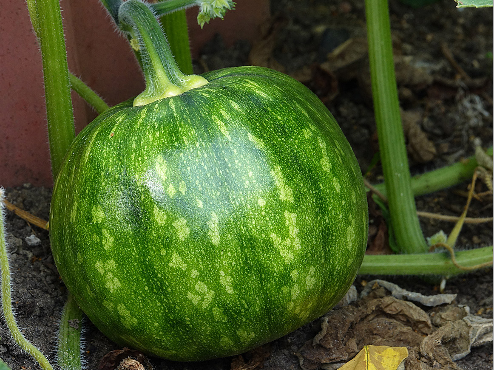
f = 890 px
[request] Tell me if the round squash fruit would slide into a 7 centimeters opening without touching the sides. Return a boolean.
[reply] false
